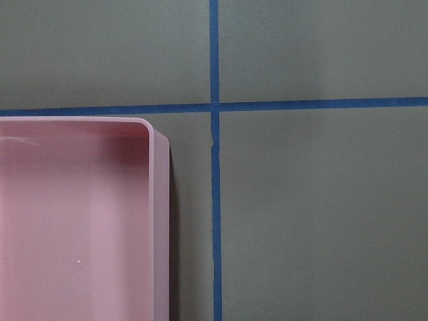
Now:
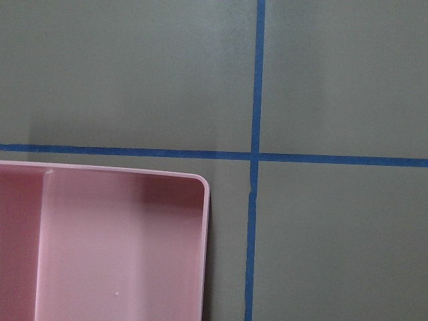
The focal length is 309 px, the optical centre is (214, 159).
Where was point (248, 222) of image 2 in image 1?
[212, 177]
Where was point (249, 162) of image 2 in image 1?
[209, 113]
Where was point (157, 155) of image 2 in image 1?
[111, 112]
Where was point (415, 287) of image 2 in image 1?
[391, 235]
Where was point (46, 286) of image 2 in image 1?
[5, 258]
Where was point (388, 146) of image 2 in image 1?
[356, 87]
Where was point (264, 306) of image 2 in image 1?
[233, 264]
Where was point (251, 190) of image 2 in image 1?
[213, 143]
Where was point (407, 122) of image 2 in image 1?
[376, 60]
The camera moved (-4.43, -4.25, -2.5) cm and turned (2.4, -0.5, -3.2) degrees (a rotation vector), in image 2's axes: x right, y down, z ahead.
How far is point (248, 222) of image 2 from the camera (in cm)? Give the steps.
In image 1: (212, 177)
Lens distortion: small
With the camera's turn undone = (212, 177) rotated by (-2.4, 0.5, 3.2) degrees = (213, 190)
Shift in x = 213 - 248 = -35 px
Pixels from centre = 213 - 214 = -1 px
Depth = (focal length * move right - pixels from centre * move ahead) / shift = (309 * (-4.43) - (-1) * (-2.5)) / (-35) = (-1368.87 - 2.5) / (-35) = -1371.37 / (-35) = 39.2 cm
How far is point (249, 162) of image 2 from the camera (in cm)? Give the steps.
In image 1: (209, 113)
Lens distortion: small
With the camera's turn undone = (209, 113) rotated by (-2.4, 0.5, 3.2) degrees = (214, 126)
Shift in y = 126 - 162 = -36 px
Pixels from centre = 126 - 159 = -33 px
Depth = (focal length * move down - pixels from centre * move ahead) / shift = (309 * (-4.25) - (-33) * (-2.5)) / (-36) = (-1313.25 - 82.5) / (-36) = -1395.75 / (-36) = 38.8 cm
